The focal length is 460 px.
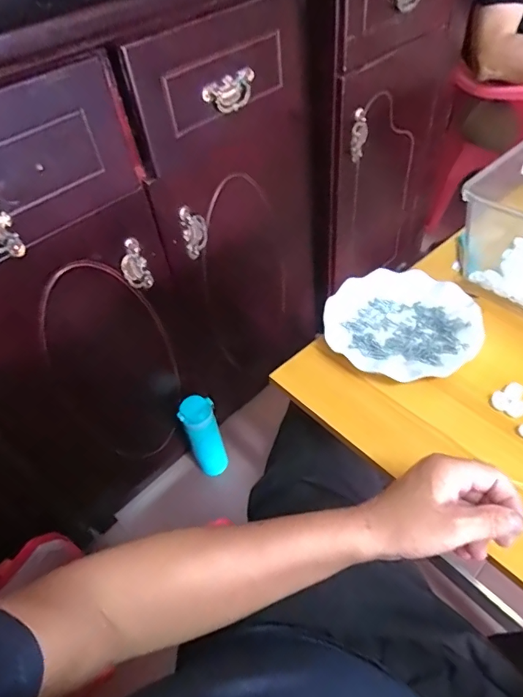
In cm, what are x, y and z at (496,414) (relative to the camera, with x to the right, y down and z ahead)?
(25.2, 7.1, 49.7)

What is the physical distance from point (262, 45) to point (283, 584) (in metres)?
0.657

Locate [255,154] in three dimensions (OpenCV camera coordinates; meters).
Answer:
(-0.010, -0.304, 0.725)

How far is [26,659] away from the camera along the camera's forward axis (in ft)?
0.870

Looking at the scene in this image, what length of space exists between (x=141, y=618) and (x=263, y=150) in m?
0.651

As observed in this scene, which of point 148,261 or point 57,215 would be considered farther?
point 148,261

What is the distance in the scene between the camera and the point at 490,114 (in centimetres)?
121.6

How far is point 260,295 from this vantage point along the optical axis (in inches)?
35.67

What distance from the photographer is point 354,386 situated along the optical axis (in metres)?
0.531

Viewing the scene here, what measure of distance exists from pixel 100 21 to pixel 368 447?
1.738 ft

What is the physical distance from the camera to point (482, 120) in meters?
1.227

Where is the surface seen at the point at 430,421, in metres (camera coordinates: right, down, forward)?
(0.183, 0.079, 0.501)

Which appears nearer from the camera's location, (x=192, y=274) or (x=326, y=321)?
(x=326, y=321)

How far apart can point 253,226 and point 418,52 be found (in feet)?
1.482

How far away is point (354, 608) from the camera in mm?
429

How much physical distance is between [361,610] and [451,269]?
46.1 cm

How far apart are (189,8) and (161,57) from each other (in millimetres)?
62

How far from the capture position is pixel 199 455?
956mm

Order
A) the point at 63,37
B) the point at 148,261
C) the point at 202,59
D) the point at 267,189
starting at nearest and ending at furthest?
1. the point at 63,37
2. the point at 202,59
3. the point at 148,261
4. the point at 267,189

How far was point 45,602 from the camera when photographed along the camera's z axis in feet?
1.006

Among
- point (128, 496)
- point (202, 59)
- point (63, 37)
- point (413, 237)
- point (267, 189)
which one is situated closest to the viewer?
point (63, 37)

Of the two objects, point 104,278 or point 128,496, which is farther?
point 128,496

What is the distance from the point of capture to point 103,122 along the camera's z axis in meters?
0.542
